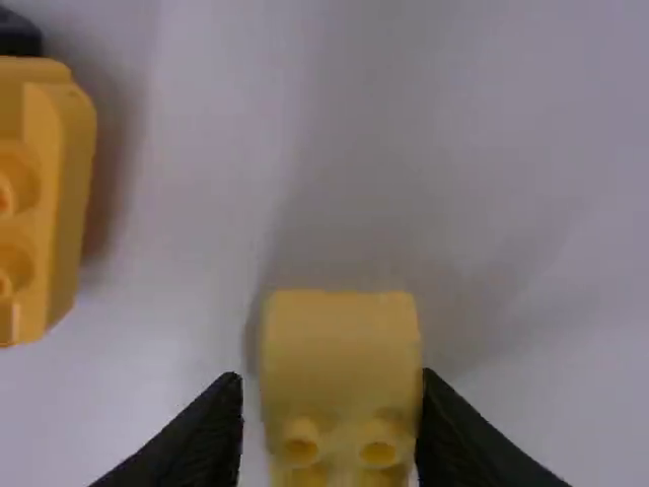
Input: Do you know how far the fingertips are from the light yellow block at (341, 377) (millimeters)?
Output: Approximately 19 mm.
